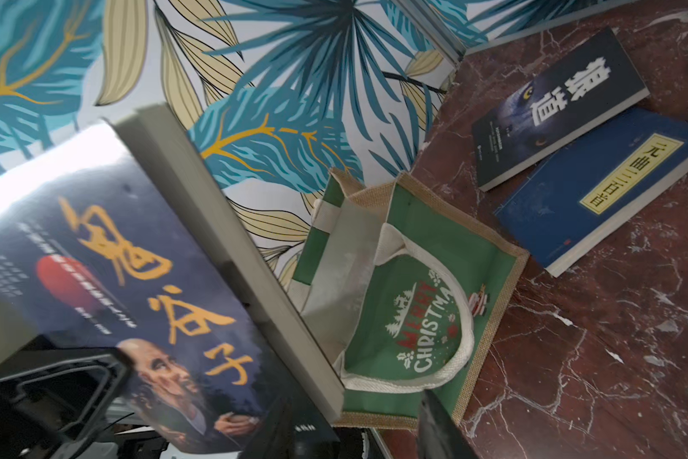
Q: Is the white handle sitting left or right of the navy book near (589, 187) in the photo?
A: left
Q: Does the navy book span more than 30 cm in width?
A: no
